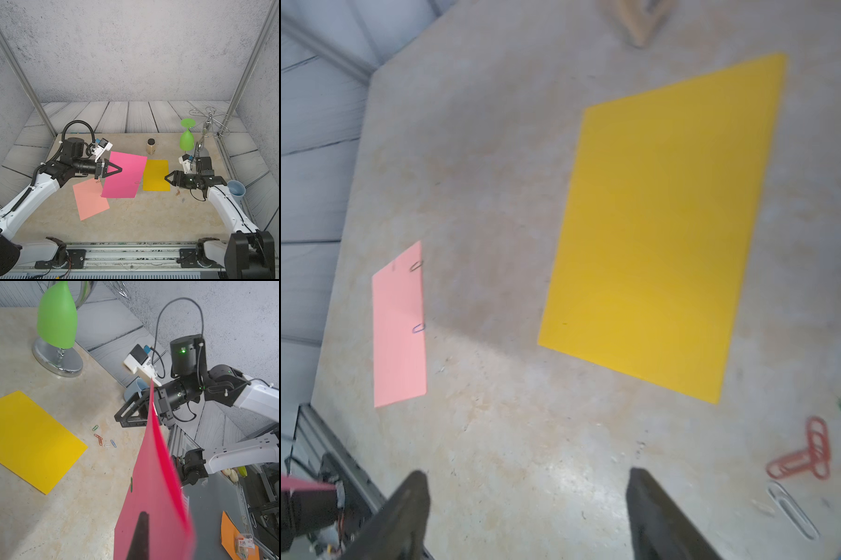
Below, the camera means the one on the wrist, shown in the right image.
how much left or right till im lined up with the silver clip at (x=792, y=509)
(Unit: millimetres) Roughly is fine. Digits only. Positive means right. 139
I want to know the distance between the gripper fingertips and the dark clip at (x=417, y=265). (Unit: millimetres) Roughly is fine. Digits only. 399
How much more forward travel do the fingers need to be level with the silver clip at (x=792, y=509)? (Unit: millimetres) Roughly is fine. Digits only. 42
